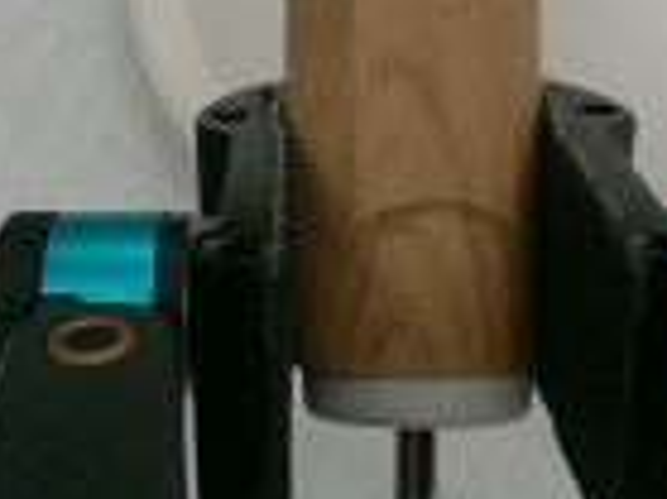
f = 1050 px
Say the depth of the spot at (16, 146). 243 mm.
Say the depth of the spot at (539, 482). 184 mm.
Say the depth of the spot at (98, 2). 254 mm.
